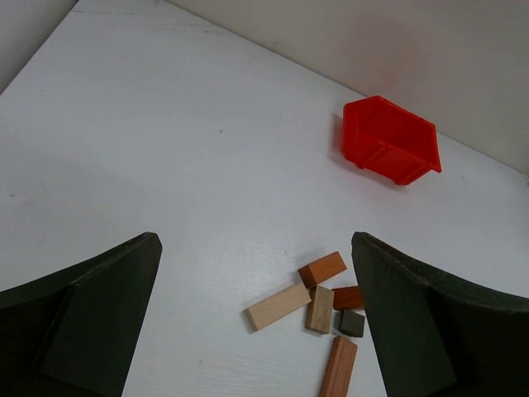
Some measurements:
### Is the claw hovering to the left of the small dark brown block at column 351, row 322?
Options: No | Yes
Yes

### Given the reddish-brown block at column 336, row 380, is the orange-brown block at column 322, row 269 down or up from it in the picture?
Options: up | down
up

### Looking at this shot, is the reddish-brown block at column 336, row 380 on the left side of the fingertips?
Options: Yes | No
No

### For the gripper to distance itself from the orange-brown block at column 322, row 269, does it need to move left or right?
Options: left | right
left

